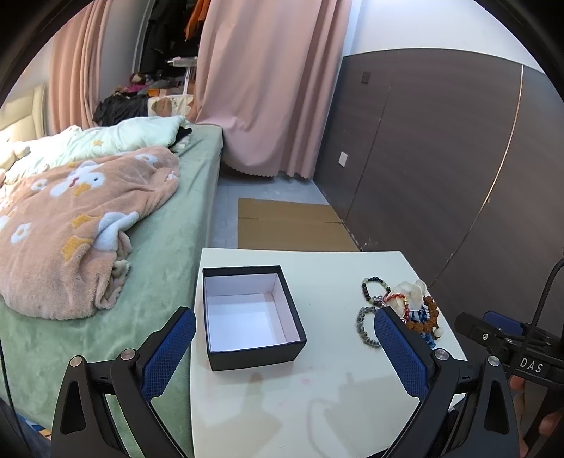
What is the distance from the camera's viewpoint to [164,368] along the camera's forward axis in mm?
67

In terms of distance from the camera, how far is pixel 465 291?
1.771ft

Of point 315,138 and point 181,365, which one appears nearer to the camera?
point 181,365

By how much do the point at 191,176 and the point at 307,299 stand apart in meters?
0.52

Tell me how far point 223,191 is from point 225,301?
1298mm

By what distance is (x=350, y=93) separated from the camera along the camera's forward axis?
120.1 cm

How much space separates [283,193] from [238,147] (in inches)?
18.99

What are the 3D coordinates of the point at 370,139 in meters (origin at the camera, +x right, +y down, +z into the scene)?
(0.499, -0.609, 1.076)

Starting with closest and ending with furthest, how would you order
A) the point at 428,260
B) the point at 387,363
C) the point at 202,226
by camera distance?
the point at 387,363 → the point at 202,226 → the point at 428,260

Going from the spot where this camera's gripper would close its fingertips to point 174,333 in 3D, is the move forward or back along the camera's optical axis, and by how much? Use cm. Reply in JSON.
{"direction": "back", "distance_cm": 5.0}

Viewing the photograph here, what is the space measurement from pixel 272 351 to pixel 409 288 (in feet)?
0.83

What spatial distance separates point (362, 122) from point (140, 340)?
1427mm

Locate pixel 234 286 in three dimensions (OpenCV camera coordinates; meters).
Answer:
(-0.068, 0.057, 0.291)

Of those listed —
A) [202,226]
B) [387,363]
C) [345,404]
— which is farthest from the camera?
[202,226]

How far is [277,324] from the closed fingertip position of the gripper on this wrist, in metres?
0.17

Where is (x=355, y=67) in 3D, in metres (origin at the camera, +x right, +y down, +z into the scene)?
(0.509, -1.258, 1.086)

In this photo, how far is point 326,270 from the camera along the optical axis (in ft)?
1.28

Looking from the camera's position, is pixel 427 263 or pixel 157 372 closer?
pixel 157 372

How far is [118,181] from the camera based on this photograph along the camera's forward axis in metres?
0.38

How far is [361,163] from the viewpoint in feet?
3.87

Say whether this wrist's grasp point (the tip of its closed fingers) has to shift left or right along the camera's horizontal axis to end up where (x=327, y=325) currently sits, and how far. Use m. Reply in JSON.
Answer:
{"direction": "right", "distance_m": 0.065}

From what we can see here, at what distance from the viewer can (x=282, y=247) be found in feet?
3.67

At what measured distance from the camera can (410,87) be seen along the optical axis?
0.70 meters

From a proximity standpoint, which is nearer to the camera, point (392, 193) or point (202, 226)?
point (202, 226)

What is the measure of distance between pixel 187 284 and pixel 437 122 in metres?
1.00

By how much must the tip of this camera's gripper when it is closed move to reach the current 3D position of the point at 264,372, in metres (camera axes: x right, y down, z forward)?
(-0.023, 0.118, 0.098)

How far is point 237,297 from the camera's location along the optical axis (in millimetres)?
304
